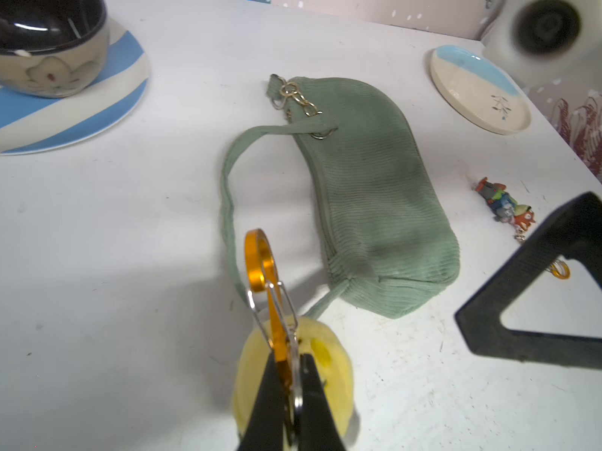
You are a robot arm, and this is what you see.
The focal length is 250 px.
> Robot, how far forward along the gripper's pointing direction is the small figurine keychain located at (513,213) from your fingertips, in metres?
0.229 m ahead.
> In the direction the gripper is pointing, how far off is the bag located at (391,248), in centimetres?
15.6 cm in the pointing direction.
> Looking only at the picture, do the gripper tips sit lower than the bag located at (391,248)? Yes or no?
Yes.
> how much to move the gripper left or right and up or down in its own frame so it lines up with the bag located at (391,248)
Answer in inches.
The alignment correction needed for the bag located at (391,248) in the end effector's frame is 3.9 in to the right and 2.0 in down.
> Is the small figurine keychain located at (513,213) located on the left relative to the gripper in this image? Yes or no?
No
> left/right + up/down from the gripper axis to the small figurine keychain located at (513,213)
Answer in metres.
Shift 0.282 m to the right and 0.050 m down.
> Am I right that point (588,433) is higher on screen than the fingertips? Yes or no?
No.
